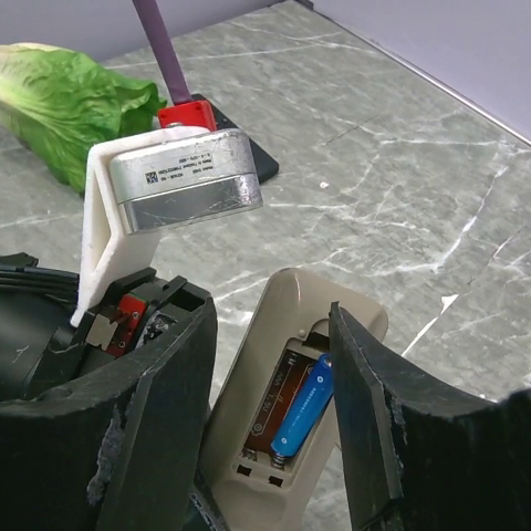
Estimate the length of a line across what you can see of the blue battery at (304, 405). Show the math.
Physical span ≈ 1.1 cm
Endpoints: (295, 400), (321, 415)
Span in the image = sqrt((321 - 295)^2 + (415 - 400)^2) = 30 px
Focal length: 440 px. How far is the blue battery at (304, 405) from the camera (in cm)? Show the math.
Distance = focal length * physical span / span in the image = 440 * 1.1 / 30 = 16.1 cm
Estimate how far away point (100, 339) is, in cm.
12.5
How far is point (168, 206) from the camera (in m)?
0.123
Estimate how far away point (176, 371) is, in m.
0.101
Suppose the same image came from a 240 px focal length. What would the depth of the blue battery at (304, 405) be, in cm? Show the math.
Distance = focal length * physical span / span in the image = 240 * 1.1 / 30 = 8.8 cm
